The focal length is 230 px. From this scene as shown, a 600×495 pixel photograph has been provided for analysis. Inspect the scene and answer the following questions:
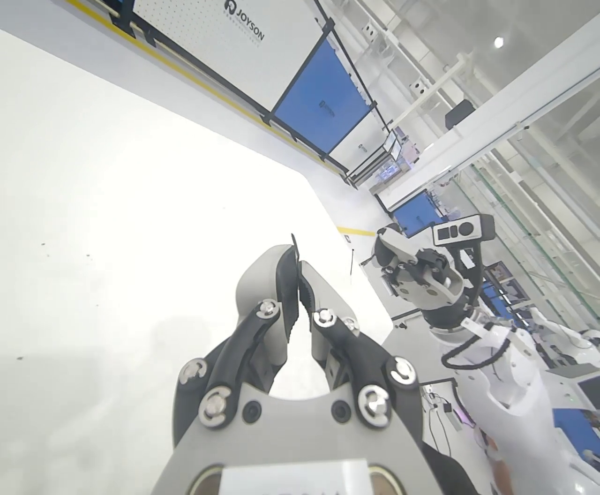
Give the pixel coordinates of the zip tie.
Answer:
(293, 242)

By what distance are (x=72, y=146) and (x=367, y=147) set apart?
12.023 feet

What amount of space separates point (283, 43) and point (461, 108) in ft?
9.759

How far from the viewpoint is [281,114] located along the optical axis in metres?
2.351

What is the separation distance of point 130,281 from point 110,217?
0.079 m

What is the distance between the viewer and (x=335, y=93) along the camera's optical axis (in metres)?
2.319

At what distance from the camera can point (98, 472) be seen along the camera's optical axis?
136mm

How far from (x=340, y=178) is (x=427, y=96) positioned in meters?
2.599

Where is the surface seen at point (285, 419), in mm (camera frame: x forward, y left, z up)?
(60, 4, -45)

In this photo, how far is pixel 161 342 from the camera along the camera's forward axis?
0.205 metres

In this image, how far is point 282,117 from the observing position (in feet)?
7.849

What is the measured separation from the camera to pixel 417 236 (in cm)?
101.9

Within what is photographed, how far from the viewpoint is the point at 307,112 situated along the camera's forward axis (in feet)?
7.966

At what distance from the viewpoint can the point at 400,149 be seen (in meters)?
3.199

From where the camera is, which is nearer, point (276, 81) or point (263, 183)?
point (263, 183)

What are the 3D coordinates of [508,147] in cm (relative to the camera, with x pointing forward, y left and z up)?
(391.8, -400.3, 217.7)

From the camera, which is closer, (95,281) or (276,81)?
(95,281)

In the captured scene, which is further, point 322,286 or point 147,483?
point 147,483
